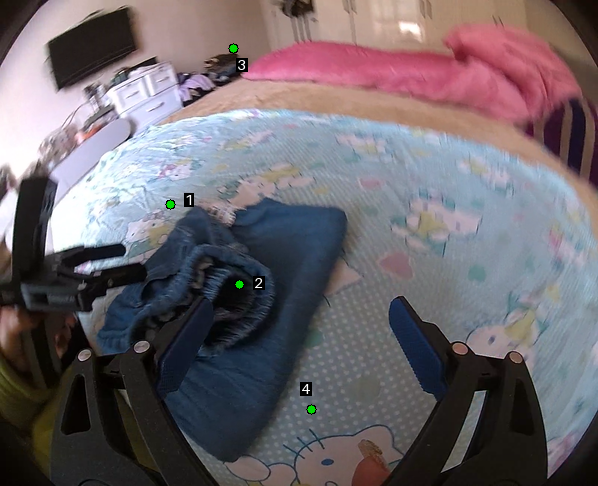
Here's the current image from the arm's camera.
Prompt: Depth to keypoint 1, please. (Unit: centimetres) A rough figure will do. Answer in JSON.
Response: {"value_cm": 33}

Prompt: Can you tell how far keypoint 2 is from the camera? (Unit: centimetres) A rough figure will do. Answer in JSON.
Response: {"value_cm": 16}

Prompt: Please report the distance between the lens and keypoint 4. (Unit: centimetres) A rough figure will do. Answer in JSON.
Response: {"value_cm": 12}

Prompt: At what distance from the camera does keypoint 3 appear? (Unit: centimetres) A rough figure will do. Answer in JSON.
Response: {"value_cm": 198}

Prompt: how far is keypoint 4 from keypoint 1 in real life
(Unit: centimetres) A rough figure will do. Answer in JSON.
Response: {"value_cm": 34}

